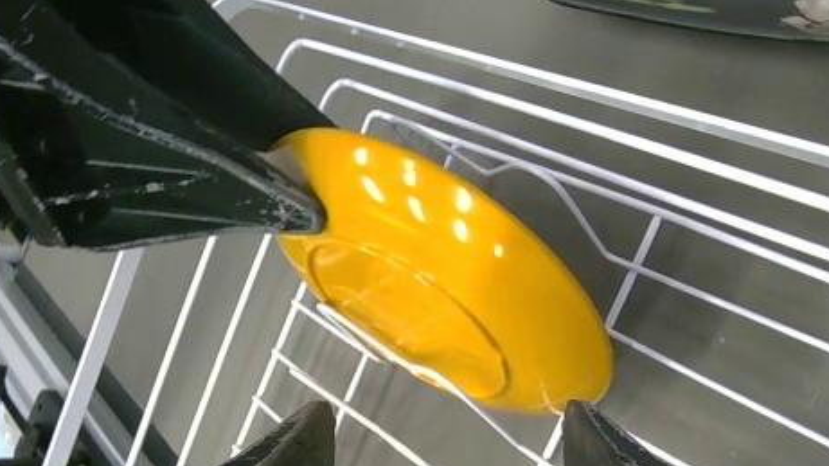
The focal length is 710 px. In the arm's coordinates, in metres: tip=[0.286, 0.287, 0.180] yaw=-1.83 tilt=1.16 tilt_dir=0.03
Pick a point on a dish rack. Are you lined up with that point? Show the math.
Dish rack: at (822, 319)
Going straight down, the gripper lands at: (675, 440)
Offset right in the image ≈ 0.059 m
Offset up in the image ≈ 0.043 m
Image right, in the arm's axes = (cos(yaw), sin(yaw)) = (cos(-1.83), sin(-1.83)) = (-0.256, -0.967)
Image up, in the arm's axes = (-sin(yaw), cos(yaw)) = (0.967, -0.256)
Move = offset right * image right + offset up * image up = 0.059 * (-0.256, -0.967) + 0.043 * (0.967, -0.256) = (0.026, -0.068) m
New position = tip + move = (0.286, 0.287) + (0.026, -0.068) = (0.312, 0.219) m
Length of the move = sqrt(0.026^2 + (-0.068)^2) = 0.073 m
Lined up (within 0.02 m)? 0.073 >= 0.02, so no
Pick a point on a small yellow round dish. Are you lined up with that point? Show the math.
Small yellow round dish: at (419, 259)
Going straight down, the gripper lands at: (675, 440)
Offset right in the image ≈ -0.038 m
Offset up in the image ≈ 0.050 m
Image right, in the arm's axes = (cos(yaw), sin(yaw)) = (cos(-1.83), sin(-1.83)) = (-0.256, -0.967)
Image up, in the arm's axes = (-sin(yaw), cos(yaw)) = (0.967, -0.256)
Move = offset right * image right + offset up * image up = -0.038 * (-0.256, -0.967) + 0.050 * (0.967, -0.256) = (0.058, 0.024) m
New position = tip + move = (0.286, 0.287) + (0.058, 0.024) = (0.344, 0.311) m
Length of the move = sqrt(0.058^2 + 0.024^2) = 0.063 m
Lined up (within 0.02 m)? 0.063 >= 0.02, so no
